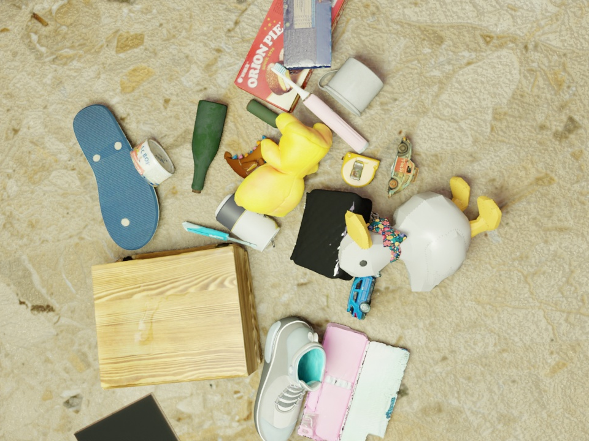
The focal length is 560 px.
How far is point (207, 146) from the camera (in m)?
1.035
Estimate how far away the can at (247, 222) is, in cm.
105.5
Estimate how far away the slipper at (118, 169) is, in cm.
110.4
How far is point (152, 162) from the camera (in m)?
1.048
